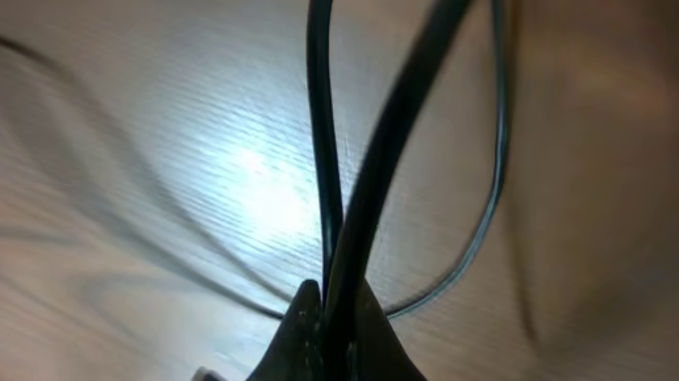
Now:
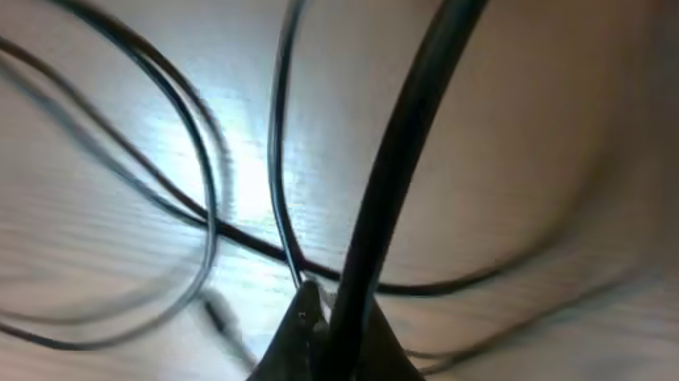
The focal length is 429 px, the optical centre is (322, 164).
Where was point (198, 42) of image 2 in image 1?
[237, 83]
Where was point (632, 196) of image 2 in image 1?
[600, 288]
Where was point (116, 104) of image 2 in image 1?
[165, 118]
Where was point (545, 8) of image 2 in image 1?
[528, 106]
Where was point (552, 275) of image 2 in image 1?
[517, 347]
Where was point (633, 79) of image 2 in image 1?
[606, 181]
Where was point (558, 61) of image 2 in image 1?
[537, 152]
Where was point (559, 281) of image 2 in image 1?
[525, 355]
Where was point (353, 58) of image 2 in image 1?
[359, 118]
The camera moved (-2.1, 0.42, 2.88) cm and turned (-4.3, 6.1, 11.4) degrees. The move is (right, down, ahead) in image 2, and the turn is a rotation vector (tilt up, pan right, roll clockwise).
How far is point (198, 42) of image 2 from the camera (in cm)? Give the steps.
In image 1: (237, 83)
Lens distortion: small
Corrected for the turn = (237, 83) rotated by (4.3, -6.1, -11.4) degrees = (168, 70)
Parallax in x = 168 - 198 = -30 px
Pixels from centre = 168 - 322 = -154 px
Depth = (focal length * move right - pixels from centre * move ahead) / parallax = (429 * (-2.1) - (-154) * 2.88) / (-30) = (-900.9 - (-443.52)) / (-30) = -457.38 / (-30) = 15.2 cm
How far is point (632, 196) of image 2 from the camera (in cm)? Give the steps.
In image 1: (600, 288)
Lens distortion: small
Corrected for the turn = (600, 288) rotated by (4.3, -6.1, -11.4) degrees = (550, 199)
Parallax in x = 550 - 632 = -82 px
Pixels from centre = 550 - 322 = 228 px
Depth = (focal length * move right - pixels from centre * move ahead) / parallax = (429 * (-2.1) - 228 * 2.88) / (-82) = (-900.9 - 656.64) / (-82) = -1557.54 / (-82) = 19.0 cm
